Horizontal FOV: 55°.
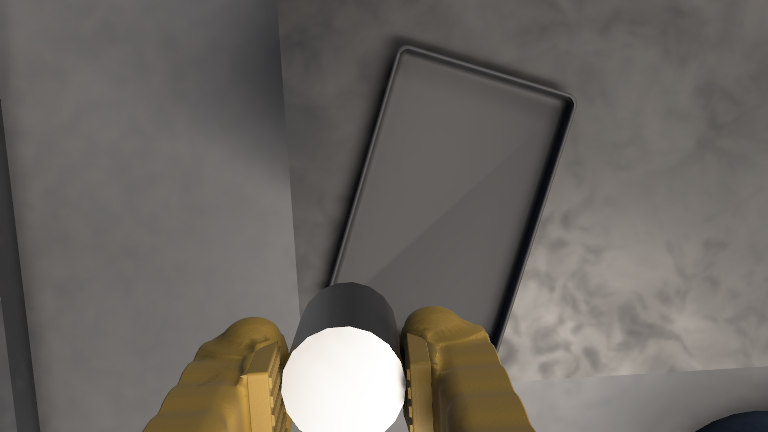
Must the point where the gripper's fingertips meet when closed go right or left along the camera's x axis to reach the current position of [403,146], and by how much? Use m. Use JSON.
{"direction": "right", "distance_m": 0.027}

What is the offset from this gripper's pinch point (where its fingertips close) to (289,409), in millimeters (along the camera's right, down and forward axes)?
(-15, 5, -17)

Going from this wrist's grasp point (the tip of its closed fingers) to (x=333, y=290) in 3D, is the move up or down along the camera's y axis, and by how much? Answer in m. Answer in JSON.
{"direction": "up", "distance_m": 0.025}

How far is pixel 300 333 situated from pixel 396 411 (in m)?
0.038

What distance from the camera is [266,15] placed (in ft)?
4.654

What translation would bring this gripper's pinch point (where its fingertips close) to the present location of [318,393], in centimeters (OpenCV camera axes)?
(-0.7, 0.0, -1.7)

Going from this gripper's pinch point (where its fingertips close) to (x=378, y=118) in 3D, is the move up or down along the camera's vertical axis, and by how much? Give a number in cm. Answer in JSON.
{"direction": "up", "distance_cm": 12.4}

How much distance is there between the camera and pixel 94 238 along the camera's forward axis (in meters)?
1.466

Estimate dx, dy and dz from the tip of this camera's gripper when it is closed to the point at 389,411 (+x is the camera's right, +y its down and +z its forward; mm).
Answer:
(13, 5, -16)

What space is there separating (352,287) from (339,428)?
0.059 meters

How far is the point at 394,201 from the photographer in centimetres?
56.9

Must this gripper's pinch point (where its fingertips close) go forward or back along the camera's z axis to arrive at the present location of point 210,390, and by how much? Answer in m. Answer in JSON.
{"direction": "back", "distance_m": 0.043}

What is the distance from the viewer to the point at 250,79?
143.3 cm

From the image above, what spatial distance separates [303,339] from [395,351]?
0.088 feet

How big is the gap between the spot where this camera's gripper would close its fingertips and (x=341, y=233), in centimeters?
34.9

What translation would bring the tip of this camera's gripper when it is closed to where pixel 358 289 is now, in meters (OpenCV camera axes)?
(0.003, -0.025, 0.031)

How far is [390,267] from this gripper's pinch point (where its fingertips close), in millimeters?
348

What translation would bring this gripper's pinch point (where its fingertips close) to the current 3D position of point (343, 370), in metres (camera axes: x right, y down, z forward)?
(0.000, -0.007, -0.018)

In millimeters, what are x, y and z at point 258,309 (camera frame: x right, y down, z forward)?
(-255, 190, 1489)

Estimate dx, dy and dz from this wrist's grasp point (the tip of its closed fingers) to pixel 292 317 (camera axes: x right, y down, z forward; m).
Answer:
(-0.175, 0.156, 1.265)
